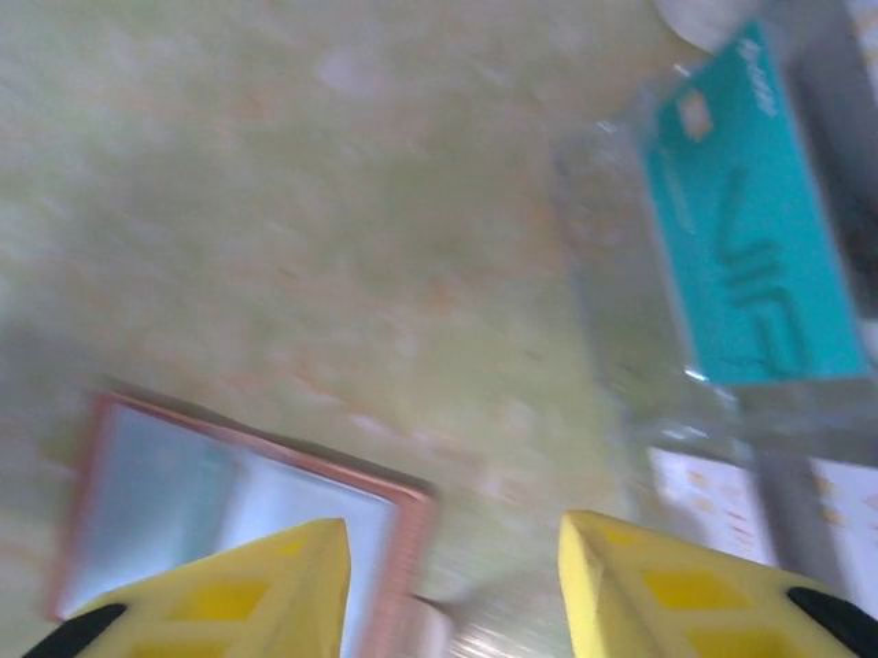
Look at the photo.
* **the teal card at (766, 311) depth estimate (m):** 0.135
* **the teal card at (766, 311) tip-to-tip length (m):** 0.084
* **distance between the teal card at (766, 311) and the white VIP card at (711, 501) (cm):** 5.7
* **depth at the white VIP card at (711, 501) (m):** 0.153
